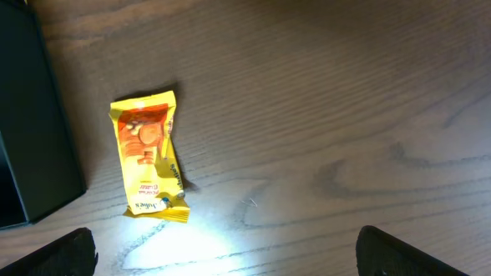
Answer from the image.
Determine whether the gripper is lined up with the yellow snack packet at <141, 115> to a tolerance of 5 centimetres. no
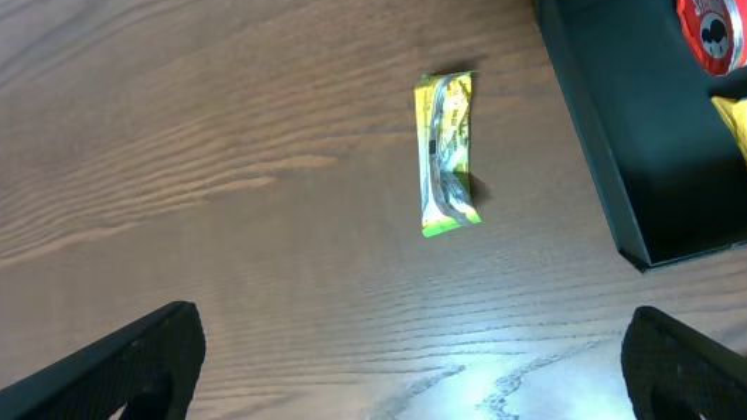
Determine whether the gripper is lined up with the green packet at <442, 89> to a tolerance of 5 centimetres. yes
